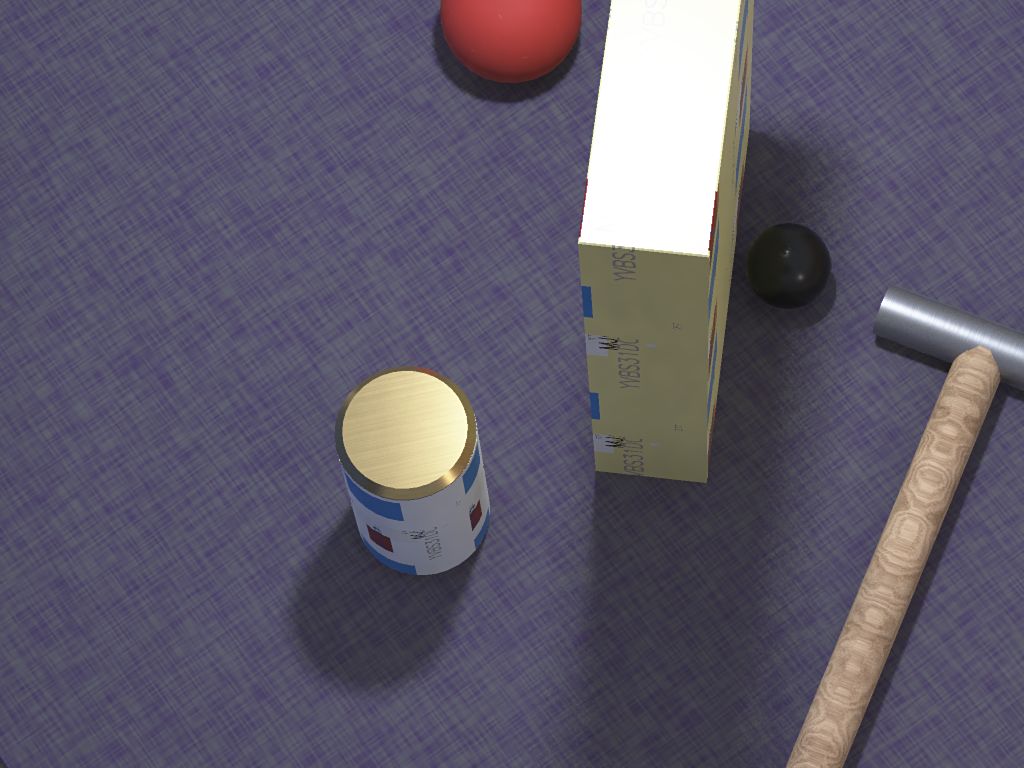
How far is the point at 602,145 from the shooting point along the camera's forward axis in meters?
1.48

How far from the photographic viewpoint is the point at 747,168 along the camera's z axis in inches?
70.43

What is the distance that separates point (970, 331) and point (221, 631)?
39.6 centimetres

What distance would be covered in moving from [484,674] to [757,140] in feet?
1.03

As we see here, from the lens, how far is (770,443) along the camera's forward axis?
1.74 meters

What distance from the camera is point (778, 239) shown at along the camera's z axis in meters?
1.73

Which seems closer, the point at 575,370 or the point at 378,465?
the point at 378,465

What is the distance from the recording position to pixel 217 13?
6.021 feet

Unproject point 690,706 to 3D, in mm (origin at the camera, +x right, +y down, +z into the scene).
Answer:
(86, 156, 1689)

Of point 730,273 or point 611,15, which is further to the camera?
point 730,273

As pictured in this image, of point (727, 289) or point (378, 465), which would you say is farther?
point (727, 289)

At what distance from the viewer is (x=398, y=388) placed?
1624mm

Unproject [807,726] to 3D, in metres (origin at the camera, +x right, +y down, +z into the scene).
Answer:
(0.140, 0.163, 1.662)

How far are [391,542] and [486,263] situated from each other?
17.7 centimetres

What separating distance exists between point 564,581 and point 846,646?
14.4 cm

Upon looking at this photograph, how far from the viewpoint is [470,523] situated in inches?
66.12

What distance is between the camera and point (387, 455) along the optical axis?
161.3cm
